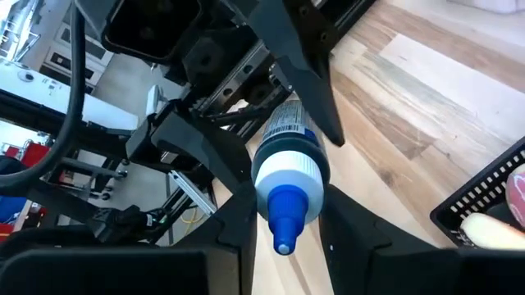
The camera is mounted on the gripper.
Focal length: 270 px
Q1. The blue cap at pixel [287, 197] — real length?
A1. ~0.023 metres

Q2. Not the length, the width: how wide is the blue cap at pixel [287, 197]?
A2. ~0.011 metres

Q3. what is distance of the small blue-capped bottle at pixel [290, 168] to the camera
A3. ~0.094 metres

